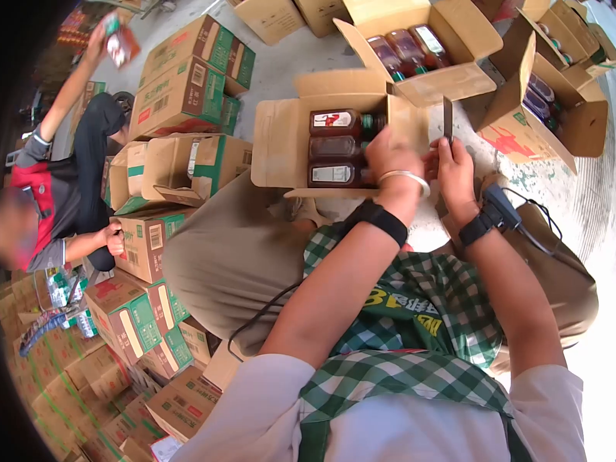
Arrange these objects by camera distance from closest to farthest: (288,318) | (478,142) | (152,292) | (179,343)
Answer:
1. (288,318)
2. (478,142)
3. (152,292)
4. (179,343)

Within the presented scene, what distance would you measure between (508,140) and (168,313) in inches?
46.30

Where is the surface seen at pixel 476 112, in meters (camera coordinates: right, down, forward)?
(0.507, -0.392, 0.535)

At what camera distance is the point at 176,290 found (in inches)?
14.14

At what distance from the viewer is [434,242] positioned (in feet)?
2.12

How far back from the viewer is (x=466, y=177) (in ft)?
0.90

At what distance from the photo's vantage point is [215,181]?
1.625ft

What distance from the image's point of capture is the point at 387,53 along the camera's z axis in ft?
1.30

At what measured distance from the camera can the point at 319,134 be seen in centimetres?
47.9

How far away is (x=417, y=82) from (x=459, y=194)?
0.22 metres

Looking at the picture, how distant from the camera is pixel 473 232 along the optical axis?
0.26 meters

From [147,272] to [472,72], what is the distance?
92.2 cm

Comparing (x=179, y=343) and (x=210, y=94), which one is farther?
(x=179, y=343)

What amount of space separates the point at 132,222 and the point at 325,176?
1.941ft

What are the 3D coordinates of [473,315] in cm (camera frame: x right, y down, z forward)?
(24.4, 12.7, 27.4)

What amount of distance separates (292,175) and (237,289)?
22.3 cm

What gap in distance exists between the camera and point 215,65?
0.56 meters

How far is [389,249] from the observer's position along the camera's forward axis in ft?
0.85

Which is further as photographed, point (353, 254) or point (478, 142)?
point (478, 142)

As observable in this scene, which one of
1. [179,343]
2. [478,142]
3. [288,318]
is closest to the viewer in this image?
[288,318]

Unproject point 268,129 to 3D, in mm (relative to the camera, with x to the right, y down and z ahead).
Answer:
(-80, -191, 413)

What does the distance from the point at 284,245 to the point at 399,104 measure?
1.145ft
